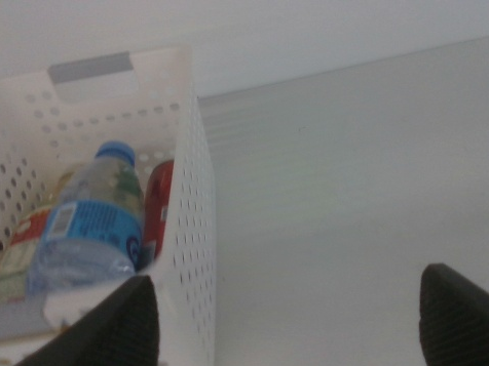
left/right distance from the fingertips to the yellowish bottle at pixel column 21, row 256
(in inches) left: 7.2 in
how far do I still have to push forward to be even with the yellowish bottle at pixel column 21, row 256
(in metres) roughly 0.190 m
